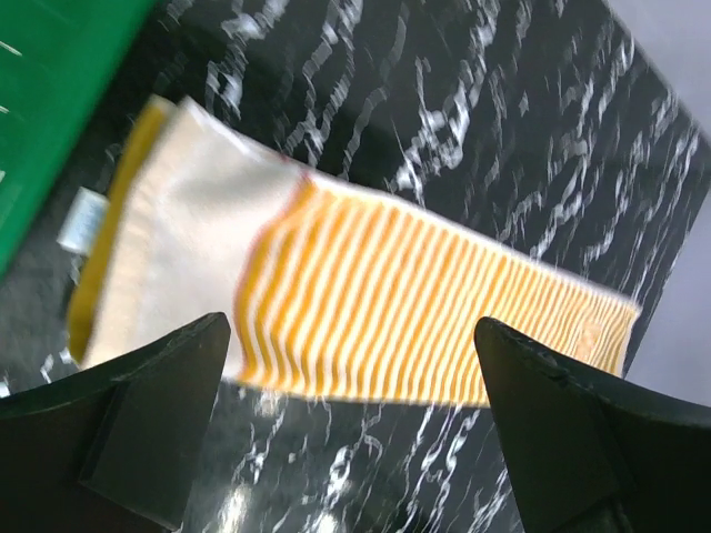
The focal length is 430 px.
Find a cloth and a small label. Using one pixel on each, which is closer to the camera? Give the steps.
Cloth: at (353, 294), depth ~ 35.9 cm
Small label: at (87, 211), depth ~ 24.2 cm
Depths: 24.2 < 35.9
Answer: small label
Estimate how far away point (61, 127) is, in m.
0.219
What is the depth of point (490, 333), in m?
0.137
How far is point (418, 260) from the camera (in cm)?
38.8
